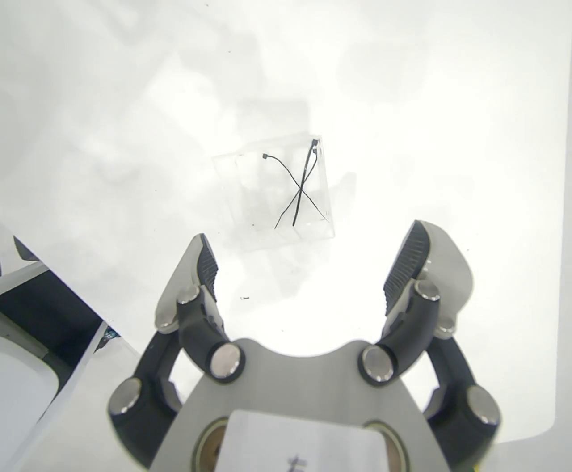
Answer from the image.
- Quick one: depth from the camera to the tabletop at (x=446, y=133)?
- 19.3 centimeters.
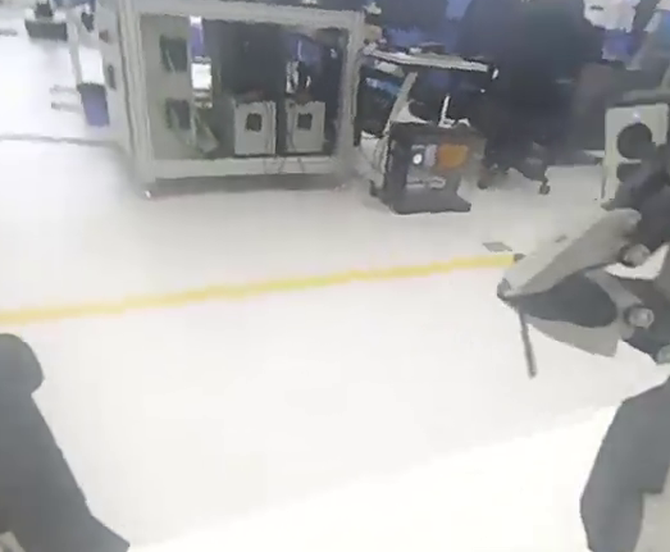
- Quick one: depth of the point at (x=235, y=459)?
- 144.2 centimeters.
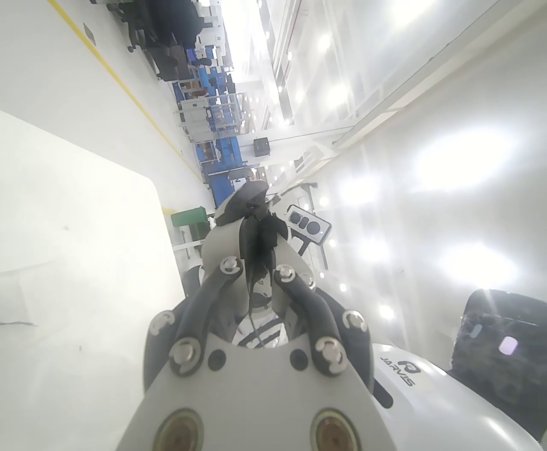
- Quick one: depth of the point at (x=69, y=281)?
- 33.0 centimeters.
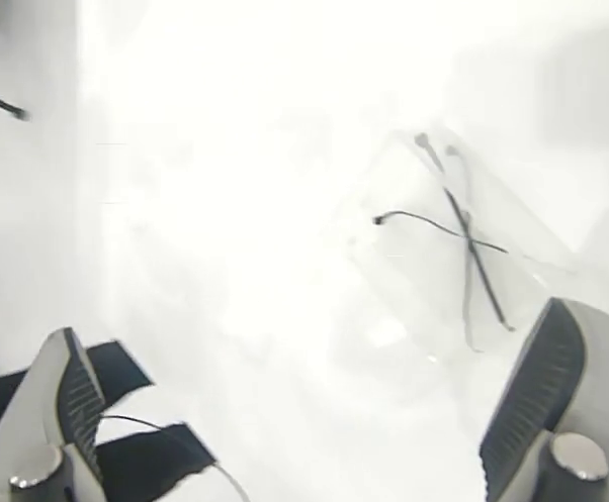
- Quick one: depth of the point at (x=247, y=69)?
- 27.5 centimeters.
